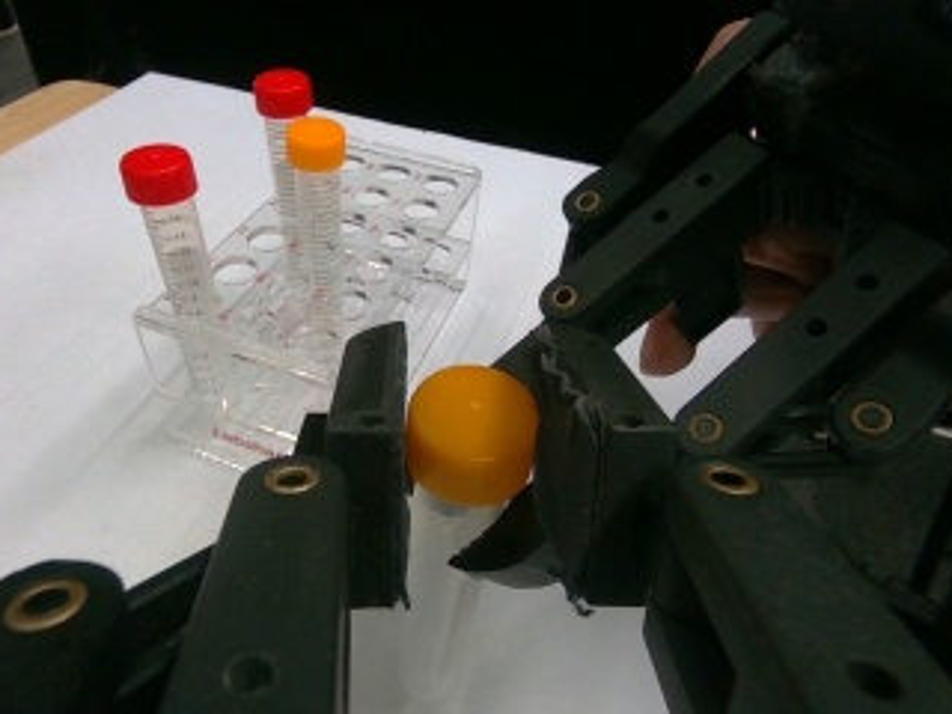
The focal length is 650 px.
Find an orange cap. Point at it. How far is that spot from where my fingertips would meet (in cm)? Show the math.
Where the fingertips would meet: at (469, 395), depth ≈ 11.2 cm
Orange cap: at (471, 438), depth ≈ 8.5 cm
Ahead = object depth − fingertip depth = 8.5 − 11.2 = -2.7 cm
Right of the fingertips ≈ -0.2 cm
Down from the fingertips ≈ 0.4 cm
Distance = √(ahead² + right² + down²) = √((-2.7)² + (-0.2)² + 0.4²) = 2.7 cm
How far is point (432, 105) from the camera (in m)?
0.956
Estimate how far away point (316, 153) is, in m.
0.220
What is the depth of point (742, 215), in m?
0.128
